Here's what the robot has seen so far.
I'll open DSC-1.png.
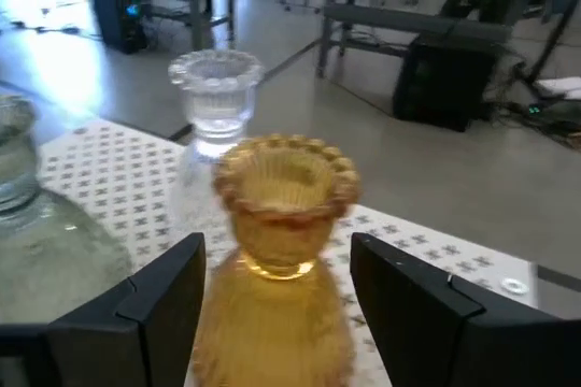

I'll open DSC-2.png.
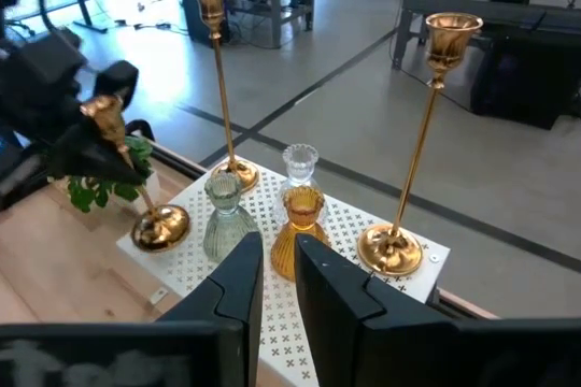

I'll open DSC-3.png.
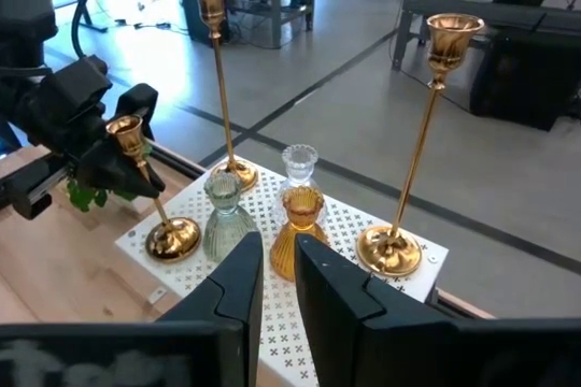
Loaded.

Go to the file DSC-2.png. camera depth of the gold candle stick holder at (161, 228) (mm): 408
